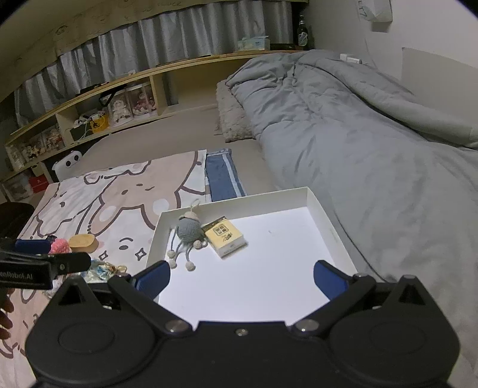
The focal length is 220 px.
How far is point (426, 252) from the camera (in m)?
0.201
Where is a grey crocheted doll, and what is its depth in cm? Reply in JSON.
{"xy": [188, 229], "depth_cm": 40.6}
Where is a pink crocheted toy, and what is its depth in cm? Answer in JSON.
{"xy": [60, 245], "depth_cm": 35.2}
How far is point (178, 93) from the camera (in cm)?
129.6
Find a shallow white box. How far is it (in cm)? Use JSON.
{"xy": [264, 281], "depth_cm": 34.6}
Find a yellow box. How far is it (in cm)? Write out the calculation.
Location: (224, 237)
Edge pixels: (210, 243), (236, 228)
Size in the image = √((236 − 210)² + (243 − 228)²) = 30 px
True size ≈ 5.5 cm
Depth = focal length × true size ÷ size in the image = 220 × 5.5 ÷ 30 = 40.3 cm
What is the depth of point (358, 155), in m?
0.377
